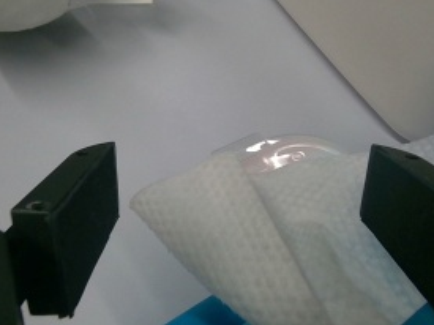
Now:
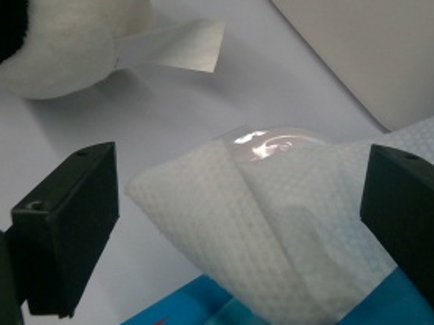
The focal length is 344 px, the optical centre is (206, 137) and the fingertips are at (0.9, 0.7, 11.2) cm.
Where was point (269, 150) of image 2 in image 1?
[281, 160]
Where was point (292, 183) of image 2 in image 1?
[306, 197]
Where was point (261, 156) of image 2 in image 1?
[272, 167]
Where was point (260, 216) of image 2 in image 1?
[277, 238]
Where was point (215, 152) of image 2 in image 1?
[226, 165]
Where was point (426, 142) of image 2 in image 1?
out of view
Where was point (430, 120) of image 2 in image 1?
out of view
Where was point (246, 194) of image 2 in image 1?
[262, 213]
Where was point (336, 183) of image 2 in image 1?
[354, 197]
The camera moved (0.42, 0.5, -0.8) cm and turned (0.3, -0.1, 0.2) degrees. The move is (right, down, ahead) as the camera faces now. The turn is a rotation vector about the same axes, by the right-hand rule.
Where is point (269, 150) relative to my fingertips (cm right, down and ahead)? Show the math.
Match in image 1: (281, 160)
Lens distortion: small
With the camera's turn undone = (281, 160) rotated by (-0.3, 0.1, -0.2) degrees = (282, 162)
Shift in x = 282 - 269 = 13 px
Pixels from centre = 282 - 206 = 76 px
Depth = (focal length · move right - pixels from centre · move ahead) / shift = (344 · 0.42 - 76 · (-0.8)) / 13 = (144.48 - (-60.8)) / 13 = 205.28 / 13 = 15.8 cm
Right of the camera = (x - centre x) · depth / focal length = (269 - 206) · 15.8 / 344 = 2.9 cm
Down from the camera = (y - centre y) · depth / focal length = (150 - 137) · 15.8 / 344 = 0.6 cm
Offset = (right, down, depth) - fingertips = (2.9, 0.6, 15.8) - (0.9, 0.7, 11.2) = (2.0, -0.1, 4.6) cm
Is that point where the fingertips would close? no
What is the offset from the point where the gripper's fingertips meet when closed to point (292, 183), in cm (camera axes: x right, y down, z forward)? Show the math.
Match in image 1: (306, 197)
Lens distortion: small
With the camera's turn undone = (306, 197) rotated by (-0.3, 0.1, -0.2) degrees = (307, 199)
Shift in y = 199 - 183 = 16 px
Pixels from centre = 199 - 137 = 62 px
Depth = (focal length · move down - pixels from centre · move ahead) / shift = (344 · 0.5 - 62 · (-0.8)) / 16 = (172 - (-49.6)) / 16 = 221.6 / 16 = 13.8 cm
Right of the camera = (x - centre x) · depth / focal length = (292 - 206) · 13.8 / 344 = 3.4 cm
Down from the camera = (y - centre y) · depth / focal length = (183 - 137) · 13.8 / 344 = 1.8 cm
Offset = (right, down, depth) - fingertips = (3.4, 1.8, 13.8) - (0.9, 0.7, 11.2) = (2.5, 1.1, 2.6) cm
Is that point where the fingertips would close? no
